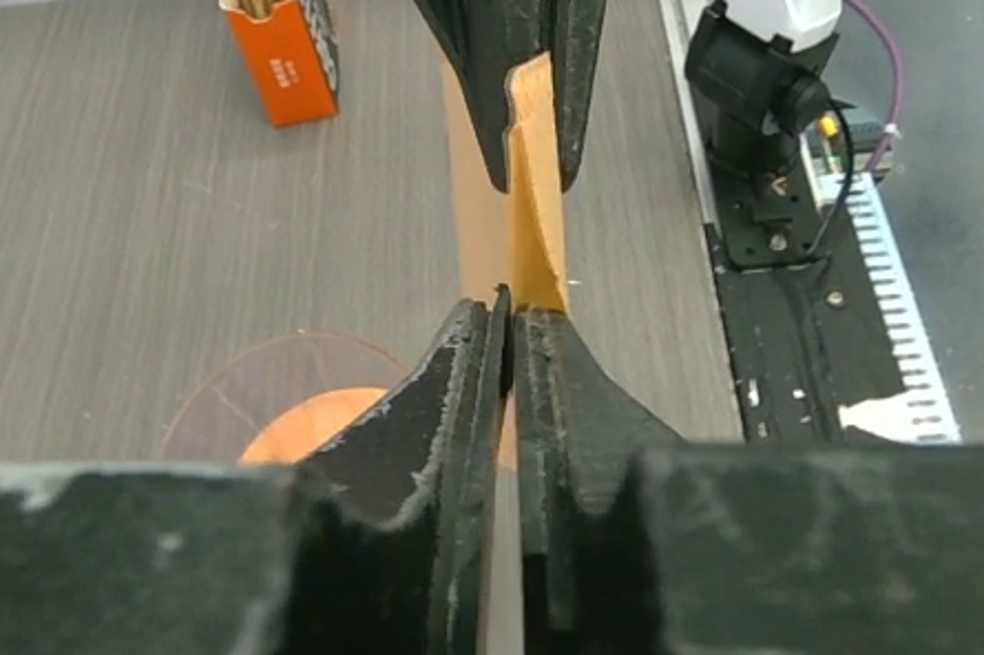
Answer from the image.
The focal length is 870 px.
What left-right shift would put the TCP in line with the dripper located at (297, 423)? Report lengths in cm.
left: 10.7 cm
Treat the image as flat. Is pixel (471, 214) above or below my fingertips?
above
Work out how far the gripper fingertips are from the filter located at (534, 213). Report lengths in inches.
about 0.9 in
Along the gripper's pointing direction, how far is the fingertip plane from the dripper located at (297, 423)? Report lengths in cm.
about 10.8 cm
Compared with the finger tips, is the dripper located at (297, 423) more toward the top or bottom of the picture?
bottom
